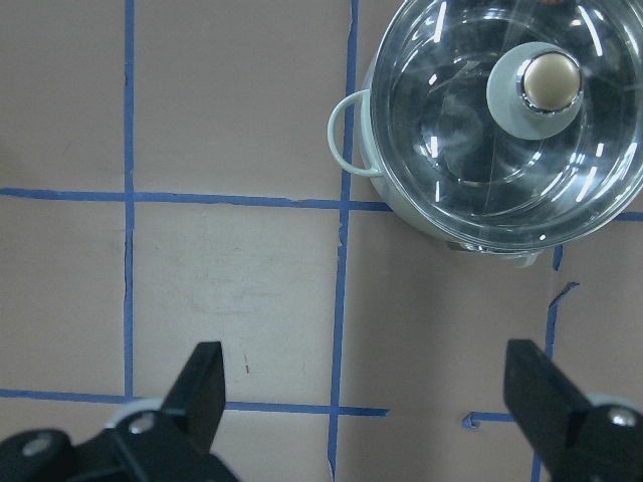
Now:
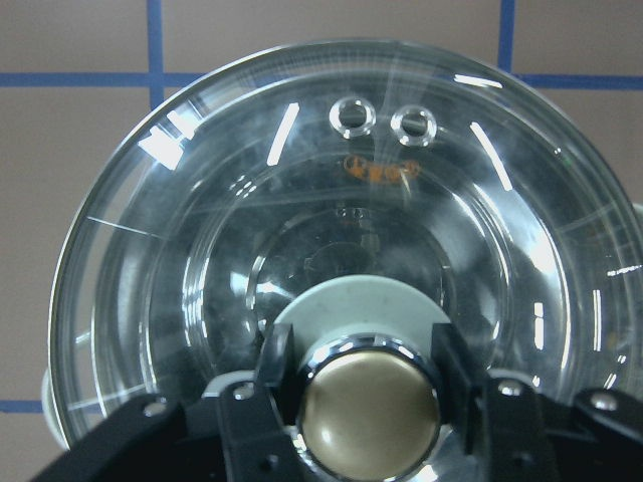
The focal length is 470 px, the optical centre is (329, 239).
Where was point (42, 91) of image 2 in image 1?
out of view
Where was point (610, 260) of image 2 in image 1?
out of view
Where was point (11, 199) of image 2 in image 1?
[261, 58]
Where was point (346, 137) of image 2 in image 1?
out of view
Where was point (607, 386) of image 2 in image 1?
out of view
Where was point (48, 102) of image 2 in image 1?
out of view
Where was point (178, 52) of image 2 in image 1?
out of view
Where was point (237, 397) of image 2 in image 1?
on the gripper
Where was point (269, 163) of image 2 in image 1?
out of view
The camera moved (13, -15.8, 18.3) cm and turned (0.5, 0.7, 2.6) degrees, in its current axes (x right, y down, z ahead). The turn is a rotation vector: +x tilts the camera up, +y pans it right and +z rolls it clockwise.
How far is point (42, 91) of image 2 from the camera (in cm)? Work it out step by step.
In image 1: out of view, so can't triangulate
Estimated depth ≈ 31.5 cm
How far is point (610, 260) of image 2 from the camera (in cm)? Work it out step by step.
In image 1: out of view, so can't triangulate
Estimated depth ≈ 17.6 cm
